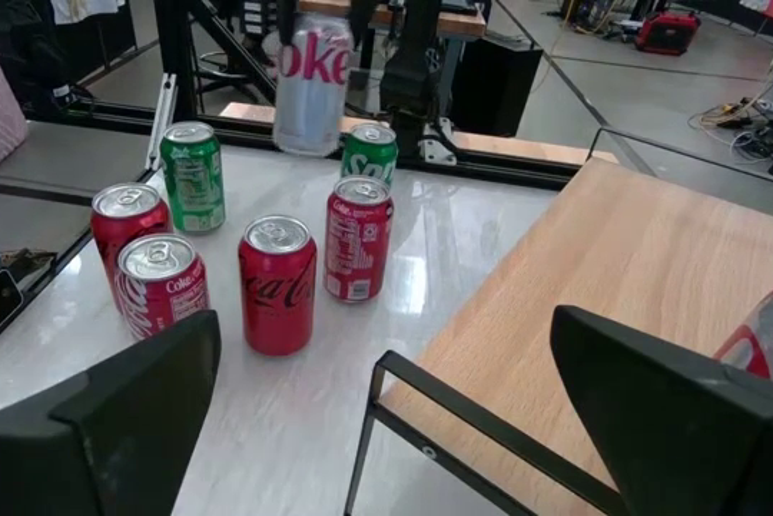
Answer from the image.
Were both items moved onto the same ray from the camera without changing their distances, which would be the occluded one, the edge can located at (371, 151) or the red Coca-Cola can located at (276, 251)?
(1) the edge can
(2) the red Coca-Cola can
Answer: (1)
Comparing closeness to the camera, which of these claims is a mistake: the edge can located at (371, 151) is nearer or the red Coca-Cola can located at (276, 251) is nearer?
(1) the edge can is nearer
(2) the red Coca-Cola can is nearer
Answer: (1)
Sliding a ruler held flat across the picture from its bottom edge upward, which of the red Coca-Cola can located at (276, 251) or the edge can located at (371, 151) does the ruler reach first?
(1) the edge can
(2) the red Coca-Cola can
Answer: (2)
